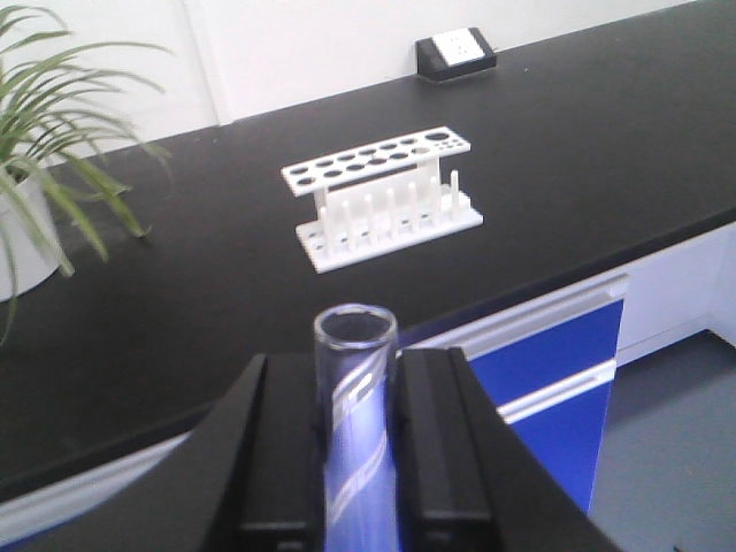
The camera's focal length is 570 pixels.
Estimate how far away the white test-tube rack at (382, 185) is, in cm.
70.2
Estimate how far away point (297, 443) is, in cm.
8.8
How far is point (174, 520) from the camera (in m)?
0.07
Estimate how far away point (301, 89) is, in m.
1.16
